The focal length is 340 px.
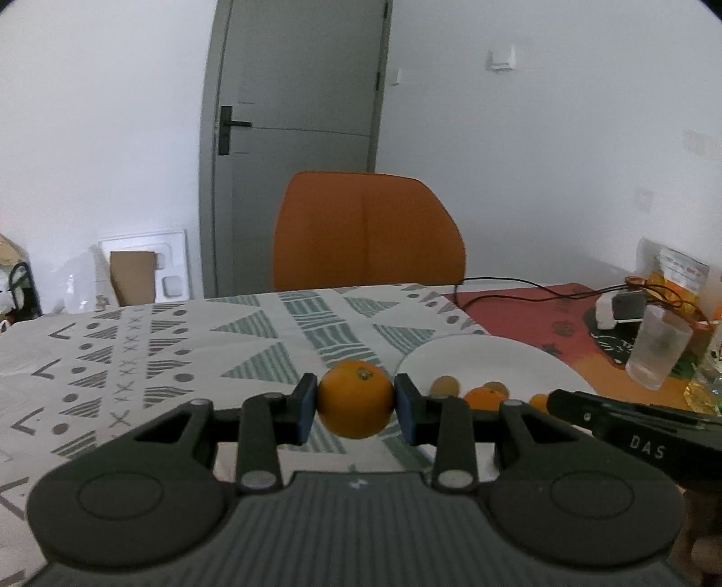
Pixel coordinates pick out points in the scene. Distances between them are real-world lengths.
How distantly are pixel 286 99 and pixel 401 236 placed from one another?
1071mm

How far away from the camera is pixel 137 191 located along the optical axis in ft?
4.108

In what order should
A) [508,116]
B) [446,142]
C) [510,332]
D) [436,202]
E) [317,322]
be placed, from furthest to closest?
[446,142], [508,116], [436,202], [510,332], [317,322]

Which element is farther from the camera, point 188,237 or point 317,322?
point 188,237

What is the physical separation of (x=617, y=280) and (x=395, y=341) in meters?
0.639

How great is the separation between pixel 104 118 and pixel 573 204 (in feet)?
6.059

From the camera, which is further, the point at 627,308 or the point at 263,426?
the point at 627,308

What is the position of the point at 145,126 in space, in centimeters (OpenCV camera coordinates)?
(-96.5, -79.2, 113.9)

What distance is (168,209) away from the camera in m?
1.355

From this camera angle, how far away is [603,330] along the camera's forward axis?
1.574ft

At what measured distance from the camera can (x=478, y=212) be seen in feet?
3.533

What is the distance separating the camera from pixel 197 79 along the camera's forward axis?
1.145 meters

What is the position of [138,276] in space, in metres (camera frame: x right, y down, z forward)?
(-1.050, -0.121, 1.348)

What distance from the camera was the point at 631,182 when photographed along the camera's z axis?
552 millimetres

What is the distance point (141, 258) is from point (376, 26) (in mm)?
1673

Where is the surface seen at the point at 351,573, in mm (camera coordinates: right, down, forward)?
(-1, 39, 37)

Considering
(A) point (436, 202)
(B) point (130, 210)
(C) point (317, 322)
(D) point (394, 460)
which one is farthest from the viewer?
(B) point (130, 210)

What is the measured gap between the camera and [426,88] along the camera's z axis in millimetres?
1201

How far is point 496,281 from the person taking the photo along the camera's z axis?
676 mm

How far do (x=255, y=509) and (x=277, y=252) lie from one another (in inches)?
23.77

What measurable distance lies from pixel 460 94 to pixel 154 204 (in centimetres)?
139.8

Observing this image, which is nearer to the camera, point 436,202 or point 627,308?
point 627,308

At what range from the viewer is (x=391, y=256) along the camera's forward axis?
31.47 inches
